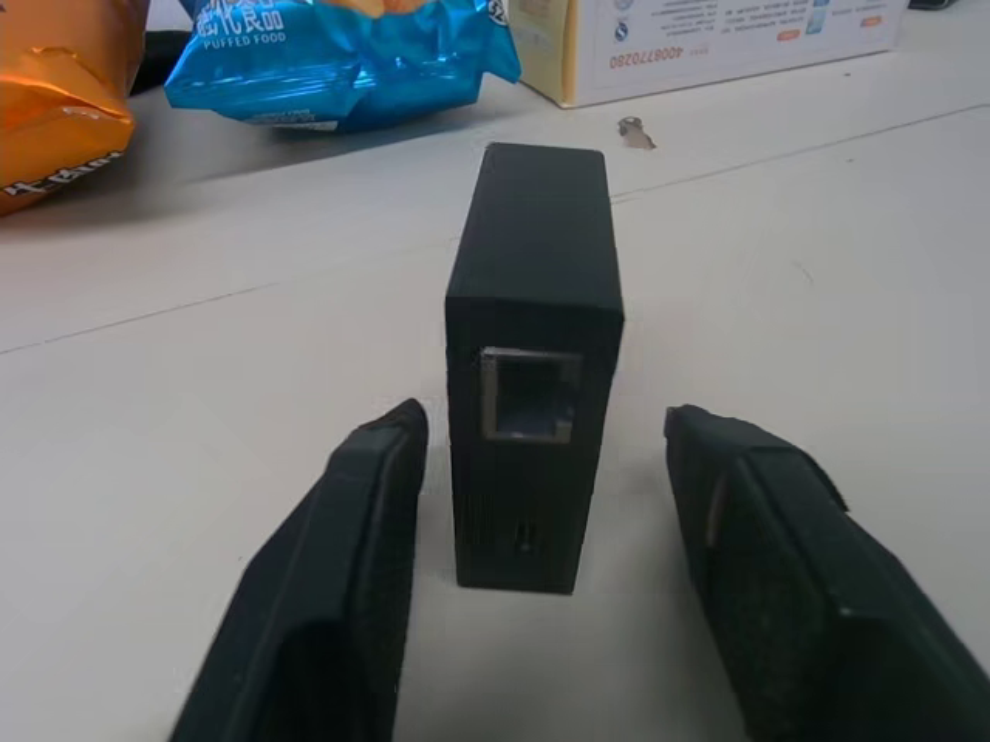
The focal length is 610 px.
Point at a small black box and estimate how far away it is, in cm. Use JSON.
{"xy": [534, 356], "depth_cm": 7.1}
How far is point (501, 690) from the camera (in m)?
0.086
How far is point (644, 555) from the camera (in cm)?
9.9
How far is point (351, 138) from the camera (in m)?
0.260
